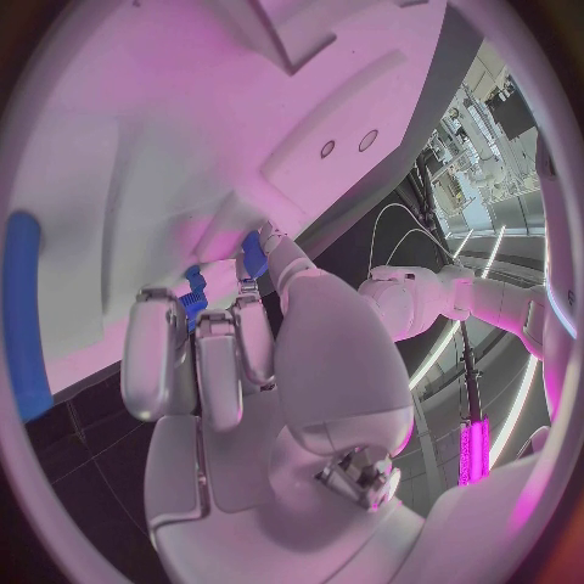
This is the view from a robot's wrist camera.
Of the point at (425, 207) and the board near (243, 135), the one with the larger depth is the point at (425, 207).
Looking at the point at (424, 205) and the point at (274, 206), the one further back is the point at (424, 205).
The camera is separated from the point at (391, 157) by 0.203 meters.
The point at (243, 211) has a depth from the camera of 0.106 meters.
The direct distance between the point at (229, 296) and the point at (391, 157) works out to 0.342 meters.
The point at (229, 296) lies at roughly 0.288 meters from the camera.
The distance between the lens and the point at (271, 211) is 0.134 meters.
